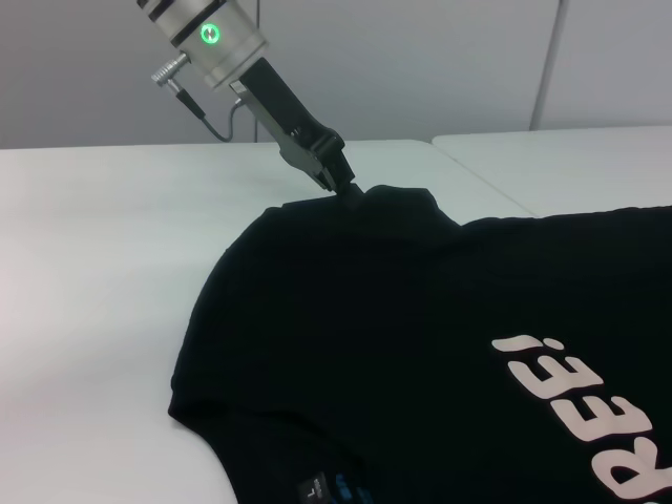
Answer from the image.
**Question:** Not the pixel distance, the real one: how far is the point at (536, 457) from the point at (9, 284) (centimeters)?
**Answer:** 36.7 cm

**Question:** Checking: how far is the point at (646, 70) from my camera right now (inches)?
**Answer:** 37.1 in

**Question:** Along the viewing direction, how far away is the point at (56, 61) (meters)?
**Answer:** 0.776 m

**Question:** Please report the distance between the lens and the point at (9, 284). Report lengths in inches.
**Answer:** 17.9 in

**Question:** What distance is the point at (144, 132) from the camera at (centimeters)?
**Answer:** 84.1 cm

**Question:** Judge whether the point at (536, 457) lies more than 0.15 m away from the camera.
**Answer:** yes

